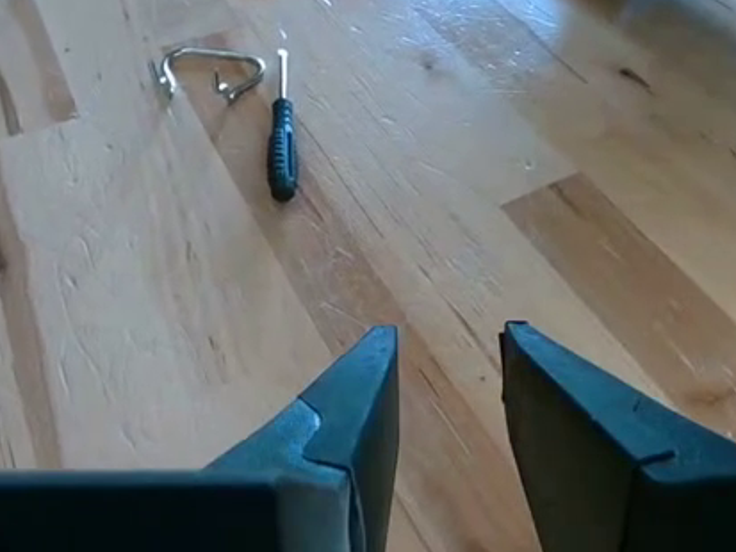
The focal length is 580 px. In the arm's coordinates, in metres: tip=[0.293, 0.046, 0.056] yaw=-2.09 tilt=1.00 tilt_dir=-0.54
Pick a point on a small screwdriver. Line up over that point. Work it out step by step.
Small screwdriver: pixel (280, 138)
Going straight down, the gripper lands at: (425, 464)
Offset right in the picture ≈ -0.058 m
Offset up in the picture ≈ 0.127 m
Picture right, in the arm's axes = (cos(yaw), sin(yaw)) = (cos(-2.09), sin(-2.09)) = (-0.496, -0.868)
Picture up, in the arm's axes = (-sin(yaw), cos(yaw)) = (0.868, -0.496)
Move = offset right · picture right + offset up · picture up = -0.058 · (-0.496, -0.868) + 0.127 · (0.868, -0.496) = (0.139, -0.013) m
Target = tip + move = (0.293, 0.046) + (0.139, -0.013) = (0.432, 0.033) m
Distance to move = √(0.139² + (-0.013)²) = 0.140 m
Lined up to begin with (within 0.02 m)? 0.140 ≥ 0.02, so no
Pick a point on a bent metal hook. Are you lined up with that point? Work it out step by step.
Bent metal hook: pixel (214, 52)
Going straight down, the gripper lands at: (425, 464)
Offset right in the picture ≈ -0.098 m
Offset up in the picture ≈ 0.189 m
Picture right, in the arm's axes = (cos(yaw), sin(yaw)) = (cos(-2.09), sin(-2.09)) = (-0.496, -0.868)
Picture up, in the arm's axes = (-sin(yaw), cos(yaw)) = (0.868, -0.496)
Move = offset right · picture right + offset up · picture up = -0.098 · (-0.496, -0.868) + 0.189 · (0.868, -0.496) = (0.213, -0.009) m
Target = tip + move = (0.293, 0.046) + (0.213, -0.009) = (0.506, 0.037) m
Distance to move = √(0.213² + (-0.009)²) = 0.213 m
Lined up (within 0.02 m)? 0.213 ≥ 0.02, so no
